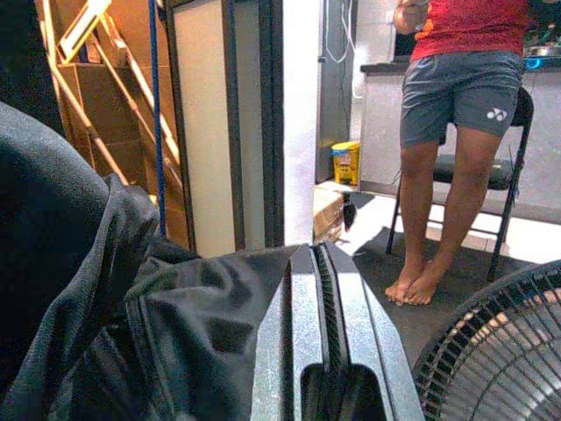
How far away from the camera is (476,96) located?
3.404 feet

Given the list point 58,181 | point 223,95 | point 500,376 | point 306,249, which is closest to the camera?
point 306,249

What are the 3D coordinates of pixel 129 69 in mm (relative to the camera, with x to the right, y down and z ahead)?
(-572, -523, 1339)

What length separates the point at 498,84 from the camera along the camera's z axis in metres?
1.010

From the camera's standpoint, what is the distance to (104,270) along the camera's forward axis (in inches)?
5.65

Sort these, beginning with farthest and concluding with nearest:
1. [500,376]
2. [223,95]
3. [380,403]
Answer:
[223,95]
[500,376]
[380,403]

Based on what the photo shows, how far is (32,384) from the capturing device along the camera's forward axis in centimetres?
10.9

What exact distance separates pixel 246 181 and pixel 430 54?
710 mm

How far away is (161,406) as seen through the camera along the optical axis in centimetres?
17.4

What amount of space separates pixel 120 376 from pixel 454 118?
1195 millimetres

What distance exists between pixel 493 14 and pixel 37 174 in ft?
4.176

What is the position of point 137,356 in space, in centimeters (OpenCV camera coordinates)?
(-7.9, 8.2, 19.5)

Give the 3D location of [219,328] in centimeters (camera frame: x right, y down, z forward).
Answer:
(-3.6, 7.3, 21.4)

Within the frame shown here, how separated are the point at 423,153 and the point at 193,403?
1.142m

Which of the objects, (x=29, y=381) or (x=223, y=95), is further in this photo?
(x=223, y=95)

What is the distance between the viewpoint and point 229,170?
0.993 meters

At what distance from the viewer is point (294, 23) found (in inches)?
40.09

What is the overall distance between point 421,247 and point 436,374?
101.7cm

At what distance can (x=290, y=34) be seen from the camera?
1012 mm

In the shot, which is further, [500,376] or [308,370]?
[500,376]

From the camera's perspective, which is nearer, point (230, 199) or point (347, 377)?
point (347, 377)

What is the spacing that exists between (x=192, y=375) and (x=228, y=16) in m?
0.869

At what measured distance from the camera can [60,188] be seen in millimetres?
124
